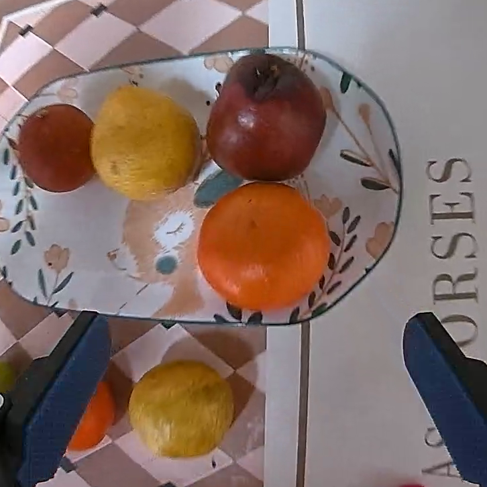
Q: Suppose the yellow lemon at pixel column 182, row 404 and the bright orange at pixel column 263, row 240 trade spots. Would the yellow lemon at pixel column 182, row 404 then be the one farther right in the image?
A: yes
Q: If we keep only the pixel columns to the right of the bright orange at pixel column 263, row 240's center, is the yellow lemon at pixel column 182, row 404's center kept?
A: no
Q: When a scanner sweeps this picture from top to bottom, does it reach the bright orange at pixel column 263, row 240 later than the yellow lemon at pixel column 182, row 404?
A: no
